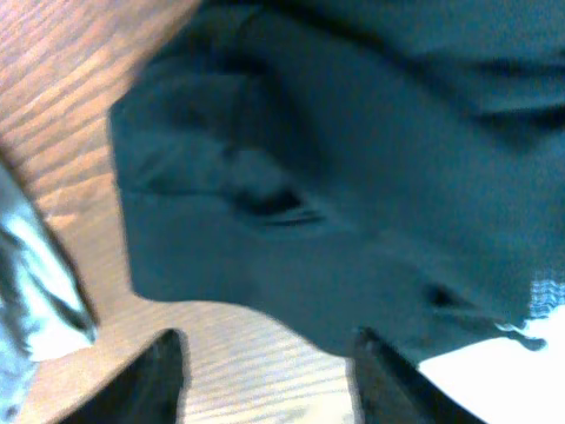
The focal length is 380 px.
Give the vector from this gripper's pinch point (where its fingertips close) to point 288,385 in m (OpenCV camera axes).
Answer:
(0.009, 0.080, 0.155)

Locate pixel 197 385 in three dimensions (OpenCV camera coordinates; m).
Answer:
(-0.060, 0.122, 0.264)

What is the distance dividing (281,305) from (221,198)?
2.89 inches

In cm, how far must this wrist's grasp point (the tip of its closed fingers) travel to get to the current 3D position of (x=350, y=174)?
11.8

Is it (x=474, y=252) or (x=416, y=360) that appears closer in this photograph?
(x=474, y=252)

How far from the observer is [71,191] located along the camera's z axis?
0.233m

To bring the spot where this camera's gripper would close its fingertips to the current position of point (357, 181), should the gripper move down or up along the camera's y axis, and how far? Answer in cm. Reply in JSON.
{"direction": "up", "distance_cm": 4.9}

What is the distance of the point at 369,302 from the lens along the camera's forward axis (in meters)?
0.215

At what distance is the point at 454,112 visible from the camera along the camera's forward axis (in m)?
0.176

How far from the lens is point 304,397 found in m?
0.251

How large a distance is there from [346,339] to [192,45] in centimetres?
18.4

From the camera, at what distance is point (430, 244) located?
19.6cm

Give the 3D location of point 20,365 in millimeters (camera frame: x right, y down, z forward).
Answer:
(-163, 96, 230)

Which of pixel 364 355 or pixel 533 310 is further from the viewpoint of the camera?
pixel 533 310

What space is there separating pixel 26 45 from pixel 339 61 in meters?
0.176

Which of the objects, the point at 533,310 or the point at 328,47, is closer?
the point at 328,47

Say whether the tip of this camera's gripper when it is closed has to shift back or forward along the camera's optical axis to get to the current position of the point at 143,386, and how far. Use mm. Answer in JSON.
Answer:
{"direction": "back", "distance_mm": 31}

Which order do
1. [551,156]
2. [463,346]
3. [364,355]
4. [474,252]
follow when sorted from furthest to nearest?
[463,346] → [474,252] → [551,156] → [364,355]

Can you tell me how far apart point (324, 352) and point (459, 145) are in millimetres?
143

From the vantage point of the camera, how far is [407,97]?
0.580 feet

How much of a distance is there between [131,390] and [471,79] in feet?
0.585

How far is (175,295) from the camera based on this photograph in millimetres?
238

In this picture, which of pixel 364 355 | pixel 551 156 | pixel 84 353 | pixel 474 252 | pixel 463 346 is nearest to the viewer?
pixel 364 355

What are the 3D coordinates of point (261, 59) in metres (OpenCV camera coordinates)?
(-0.010, -0.074, 0.185)

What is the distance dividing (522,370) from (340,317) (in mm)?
106

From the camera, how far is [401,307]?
212 mm

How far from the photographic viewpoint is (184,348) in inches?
10.08
